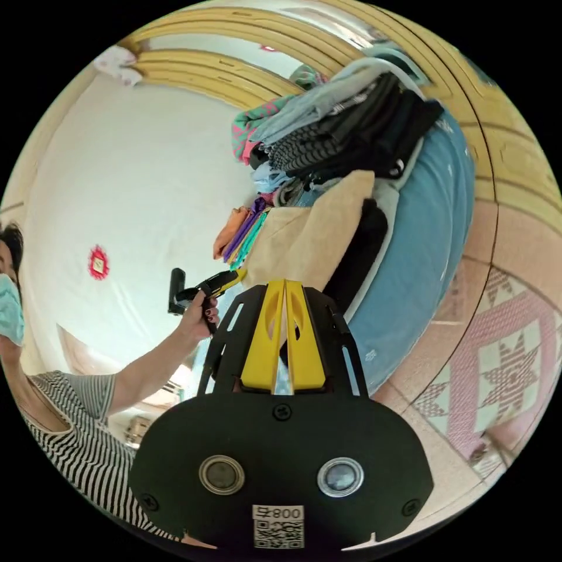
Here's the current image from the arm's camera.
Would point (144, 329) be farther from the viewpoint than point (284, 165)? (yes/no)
Yes
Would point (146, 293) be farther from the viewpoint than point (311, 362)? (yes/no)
Yes
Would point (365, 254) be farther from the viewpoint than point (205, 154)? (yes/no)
No
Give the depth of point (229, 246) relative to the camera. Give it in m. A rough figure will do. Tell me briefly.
It's roughly 0.72 meters from the lens.
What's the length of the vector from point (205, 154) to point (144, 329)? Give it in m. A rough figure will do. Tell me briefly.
1.44 meters or so.
